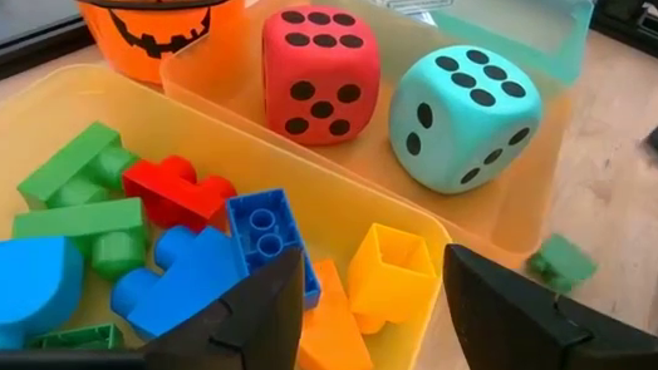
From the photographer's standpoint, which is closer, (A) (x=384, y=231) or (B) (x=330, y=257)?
(A) (x=384, y=231)

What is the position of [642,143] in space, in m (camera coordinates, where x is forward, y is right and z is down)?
(0.391, 0.307, -0.040)

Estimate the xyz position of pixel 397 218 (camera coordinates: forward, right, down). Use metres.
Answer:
(0.224, 0.038, 0.019)

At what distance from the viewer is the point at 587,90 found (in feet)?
1.436

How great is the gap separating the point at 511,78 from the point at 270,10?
20.4cm

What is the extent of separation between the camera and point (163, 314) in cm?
19.9

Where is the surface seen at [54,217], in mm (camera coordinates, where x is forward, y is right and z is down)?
(223, -150, 18)

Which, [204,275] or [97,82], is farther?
[97,82]

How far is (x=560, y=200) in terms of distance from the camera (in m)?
0.329

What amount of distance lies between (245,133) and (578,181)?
0.286 meters

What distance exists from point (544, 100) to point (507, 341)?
28.8cm

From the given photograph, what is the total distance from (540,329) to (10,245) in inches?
8.38

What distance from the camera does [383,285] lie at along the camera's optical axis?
199 mm

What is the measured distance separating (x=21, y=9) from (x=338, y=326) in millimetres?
2376

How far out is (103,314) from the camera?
0.223 m

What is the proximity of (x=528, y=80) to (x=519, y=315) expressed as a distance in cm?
25.5

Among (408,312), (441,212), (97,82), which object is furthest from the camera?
(441,212)

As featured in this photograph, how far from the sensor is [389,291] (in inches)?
7.91

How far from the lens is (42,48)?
0.340 m

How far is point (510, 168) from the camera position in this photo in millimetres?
334

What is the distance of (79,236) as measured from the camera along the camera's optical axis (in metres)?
0.220

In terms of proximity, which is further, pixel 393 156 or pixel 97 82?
pixel 393 156

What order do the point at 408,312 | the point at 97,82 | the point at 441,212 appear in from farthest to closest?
the point at 441,212 → the point at 97,82 → the point at 408,312
